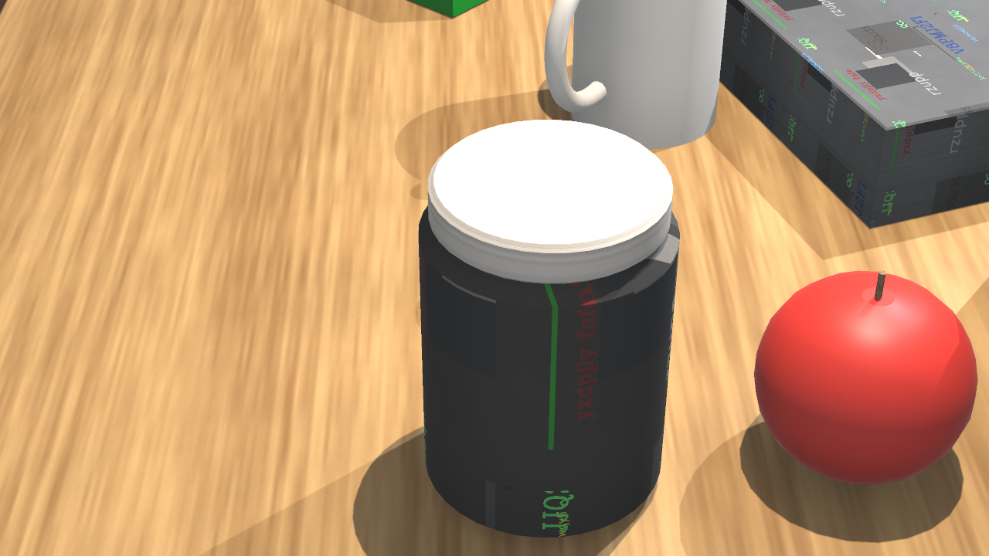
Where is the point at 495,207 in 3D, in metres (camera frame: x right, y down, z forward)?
(0.000, -0.022, 0.512)

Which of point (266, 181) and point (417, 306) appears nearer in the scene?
point (417, 306)

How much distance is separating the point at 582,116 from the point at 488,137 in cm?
25.2

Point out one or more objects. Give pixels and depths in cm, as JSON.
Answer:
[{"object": "jar", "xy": [546, 325], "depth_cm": 50.7}]

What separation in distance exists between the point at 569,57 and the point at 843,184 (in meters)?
0.183

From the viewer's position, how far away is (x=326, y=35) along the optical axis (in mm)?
877

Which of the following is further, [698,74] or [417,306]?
[698,74]

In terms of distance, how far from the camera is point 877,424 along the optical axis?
0.548 meters

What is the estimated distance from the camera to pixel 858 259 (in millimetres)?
707

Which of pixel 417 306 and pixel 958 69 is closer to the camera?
pixel 417 306

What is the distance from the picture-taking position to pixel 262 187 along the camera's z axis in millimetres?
754

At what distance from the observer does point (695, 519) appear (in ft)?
1.891

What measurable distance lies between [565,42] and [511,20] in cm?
16.7

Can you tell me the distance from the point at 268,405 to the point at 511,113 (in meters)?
0.245

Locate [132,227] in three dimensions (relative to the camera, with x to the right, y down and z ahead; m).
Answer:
(-0.162, -0.023, 0.726)

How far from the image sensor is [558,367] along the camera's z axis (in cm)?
51.7

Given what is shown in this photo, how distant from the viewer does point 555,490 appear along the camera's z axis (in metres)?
0.548

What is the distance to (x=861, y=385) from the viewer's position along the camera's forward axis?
1.794 ft
